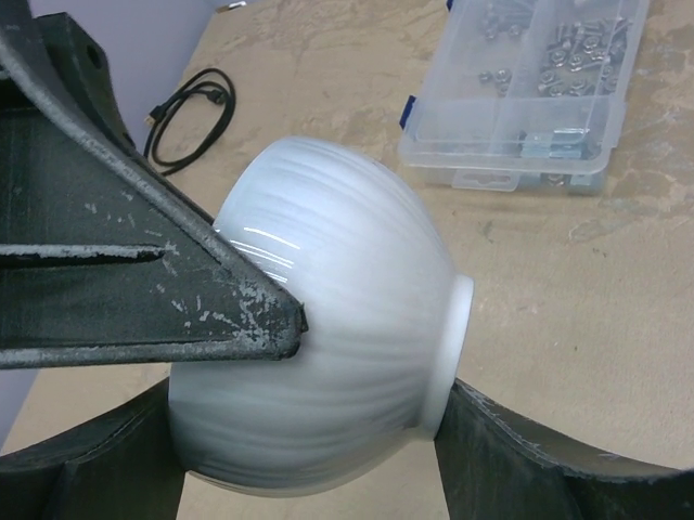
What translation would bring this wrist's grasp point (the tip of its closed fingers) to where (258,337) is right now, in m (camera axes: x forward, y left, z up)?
(-0.048, 0.008, 0.022)

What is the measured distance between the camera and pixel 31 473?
58 millimetres

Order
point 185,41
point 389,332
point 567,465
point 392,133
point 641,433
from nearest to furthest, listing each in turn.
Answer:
point 567,465
point 389,332
point 641,433
point 392,133
point 185,41

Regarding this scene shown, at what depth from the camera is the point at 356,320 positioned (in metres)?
0.111

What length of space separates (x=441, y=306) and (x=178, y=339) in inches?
2.60

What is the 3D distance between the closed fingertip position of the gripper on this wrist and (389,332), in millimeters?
43

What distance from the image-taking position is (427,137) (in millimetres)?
344

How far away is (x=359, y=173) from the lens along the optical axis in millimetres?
131

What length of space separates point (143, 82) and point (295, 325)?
646mm

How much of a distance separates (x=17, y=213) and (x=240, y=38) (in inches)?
23.51

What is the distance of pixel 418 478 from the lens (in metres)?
0.285

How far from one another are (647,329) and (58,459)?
284 mm

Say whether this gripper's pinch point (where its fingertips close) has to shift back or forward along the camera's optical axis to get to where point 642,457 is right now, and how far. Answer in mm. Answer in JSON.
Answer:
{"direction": "forward", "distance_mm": 94}

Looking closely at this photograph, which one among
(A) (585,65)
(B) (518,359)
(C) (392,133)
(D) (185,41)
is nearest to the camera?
(B) (518,359)

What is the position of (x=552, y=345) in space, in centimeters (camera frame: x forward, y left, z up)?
(28.2, -12.0, -5.0)

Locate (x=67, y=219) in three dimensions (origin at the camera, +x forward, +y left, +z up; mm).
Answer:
(102, 63, 9)

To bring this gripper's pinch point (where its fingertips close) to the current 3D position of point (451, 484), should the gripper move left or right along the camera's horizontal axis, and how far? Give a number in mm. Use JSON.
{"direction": "right", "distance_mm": 38}

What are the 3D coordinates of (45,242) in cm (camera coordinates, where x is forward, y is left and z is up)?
(10.2, 6.8, 0.4)

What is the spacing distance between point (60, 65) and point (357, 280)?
0.099 m

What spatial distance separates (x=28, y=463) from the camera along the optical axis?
66mm

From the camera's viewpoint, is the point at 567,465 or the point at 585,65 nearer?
the point at 567,465

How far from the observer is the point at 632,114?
1.046 feet

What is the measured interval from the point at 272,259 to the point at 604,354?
23.1 cm

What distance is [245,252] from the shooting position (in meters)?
0.110

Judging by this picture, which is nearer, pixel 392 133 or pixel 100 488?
pixel 100 488

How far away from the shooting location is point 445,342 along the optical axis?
12.2 centimetres

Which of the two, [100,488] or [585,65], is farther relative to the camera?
[585,65]
